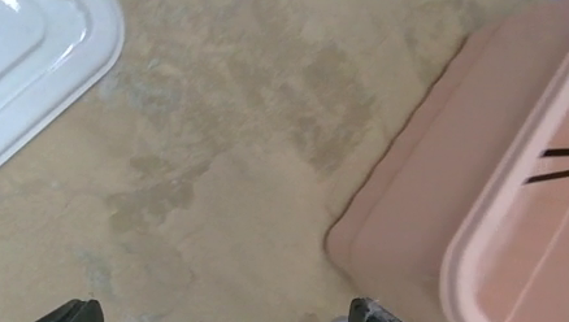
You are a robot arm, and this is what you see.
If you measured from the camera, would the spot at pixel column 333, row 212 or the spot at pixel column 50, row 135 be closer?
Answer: The spot at pixel column 50, row 135.
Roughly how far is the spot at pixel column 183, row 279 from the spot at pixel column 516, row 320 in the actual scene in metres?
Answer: Around 0.293 meters.
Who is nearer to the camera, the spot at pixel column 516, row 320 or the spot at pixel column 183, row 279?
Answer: The spot at pixel column 183, row 279.
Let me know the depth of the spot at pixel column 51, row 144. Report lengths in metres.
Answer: Around 0.306 meters.
